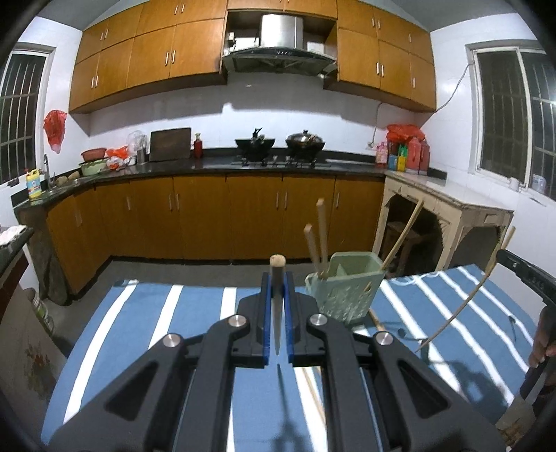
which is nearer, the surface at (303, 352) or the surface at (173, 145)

surface at (303, 352)

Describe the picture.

A kitchen with brown cabinets and a dark countertop is seen behind a blue and white striped surface, with a pale green container and several sticks near the middle.

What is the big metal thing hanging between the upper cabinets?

It is a range hood above the cooking area.

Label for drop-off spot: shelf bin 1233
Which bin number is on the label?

Bin 1233

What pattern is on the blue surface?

It has white stripes running along it.

